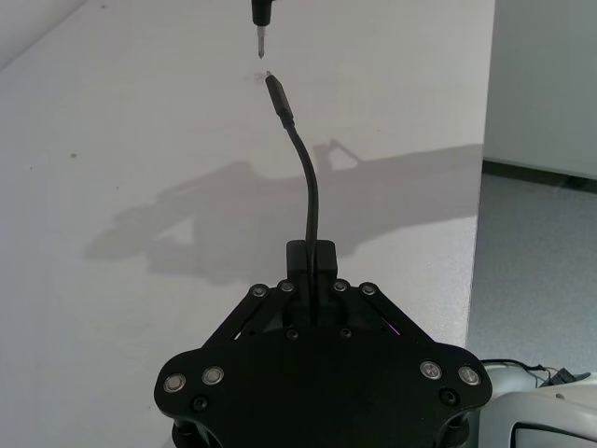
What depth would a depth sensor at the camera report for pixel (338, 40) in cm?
37.7

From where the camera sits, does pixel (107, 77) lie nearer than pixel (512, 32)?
yep

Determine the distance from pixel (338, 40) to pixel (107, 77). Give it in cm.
25.0

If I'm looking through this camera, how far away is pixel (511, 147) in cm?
114.4

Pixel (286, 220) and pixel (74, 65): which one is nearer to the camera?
pixel (286, 220)

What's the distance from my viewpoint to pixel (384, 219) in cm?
25.4

